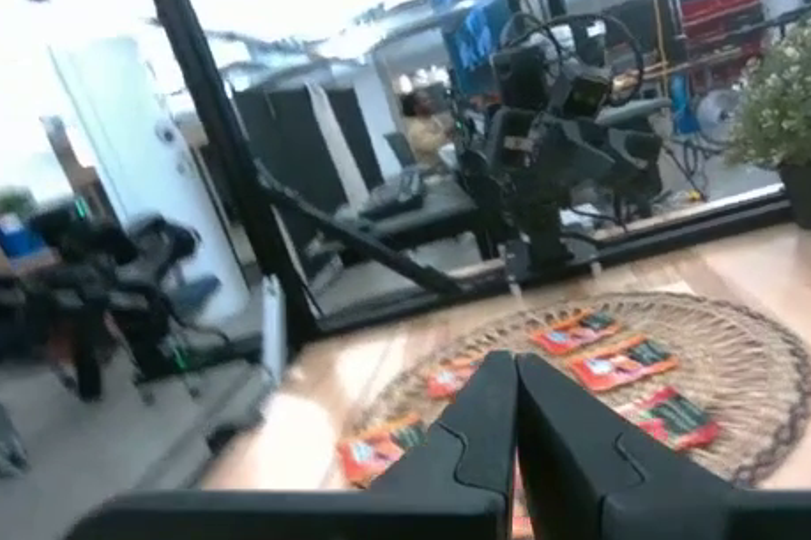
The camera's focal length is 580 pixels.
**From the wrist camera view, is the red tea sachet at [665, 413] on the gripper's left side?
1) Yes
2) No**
2)

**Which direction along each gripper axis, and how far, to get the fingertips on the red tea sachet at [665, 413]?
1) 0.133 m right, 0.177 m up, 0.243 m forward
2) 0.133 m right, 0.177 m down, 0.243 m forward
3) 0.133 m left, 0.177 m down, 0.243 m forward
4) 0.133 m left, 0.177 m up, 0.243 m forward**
2)

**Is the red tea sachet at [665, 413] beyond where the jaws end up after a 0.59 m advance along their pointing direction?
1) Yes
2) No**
2)

